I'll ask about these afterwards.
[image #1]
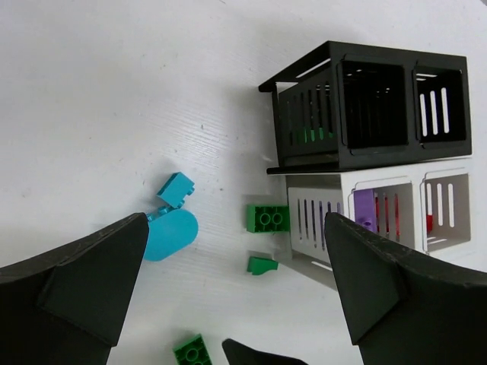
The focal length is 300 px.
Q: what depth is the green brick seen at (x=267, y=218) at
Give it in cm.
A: 34.5 cm
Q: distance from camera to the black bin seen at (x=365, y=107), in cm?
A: 32.7 cm
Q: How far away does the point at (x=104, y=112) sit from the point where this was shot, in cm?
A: 29.2 cm
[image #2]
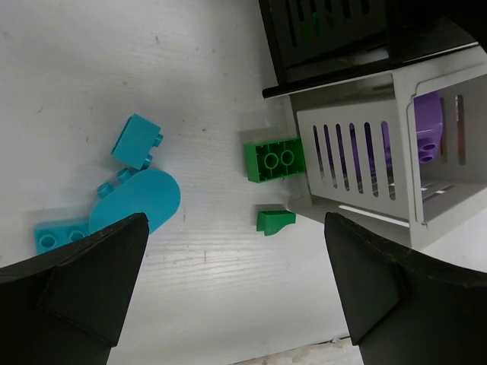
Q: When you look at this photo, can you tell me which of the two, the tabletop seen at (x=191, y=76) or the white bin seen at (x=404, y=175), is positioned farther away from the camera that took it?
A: The tabletop
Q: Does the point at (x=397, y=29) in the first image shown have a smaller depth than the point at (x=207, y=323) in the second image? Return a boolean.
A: False
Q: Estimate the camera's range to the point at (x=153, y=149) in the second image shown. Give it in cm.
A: 22.6 cm
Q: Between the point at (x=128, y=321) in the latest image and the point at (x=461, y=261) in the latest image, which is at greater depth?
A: The point at (x=461, y=261) in the latest image
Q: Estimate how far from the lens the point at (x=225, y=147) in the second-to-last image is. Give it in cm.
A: 34.4 cm
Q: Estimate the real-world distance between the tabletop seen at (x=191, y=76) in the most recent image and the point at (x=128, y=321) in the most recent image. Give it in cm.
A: 20.0 cm
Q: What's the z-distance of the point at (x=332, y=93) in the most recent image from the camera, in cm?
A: 22.0 cm
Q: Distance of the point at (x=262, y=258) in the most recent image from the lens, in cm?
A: 28.2 cm
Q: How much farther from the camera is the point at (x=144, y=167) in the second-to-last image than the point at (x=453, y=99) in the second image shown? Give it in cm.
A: 10.2 cm
